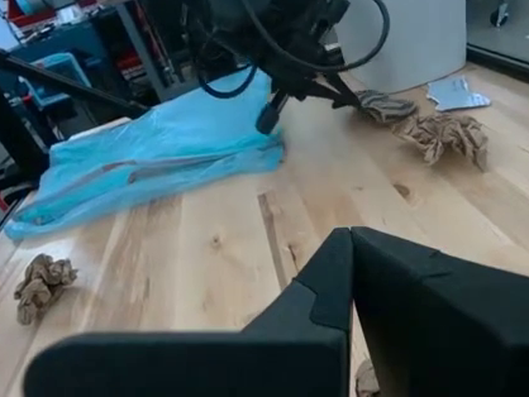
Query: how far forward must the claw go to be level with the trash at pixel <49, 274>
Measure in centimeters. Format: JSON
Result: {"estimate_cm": 24.0}
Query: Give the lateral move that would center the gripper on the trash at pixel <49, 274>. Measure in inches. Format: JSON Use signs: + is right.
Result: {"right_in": -10.5}
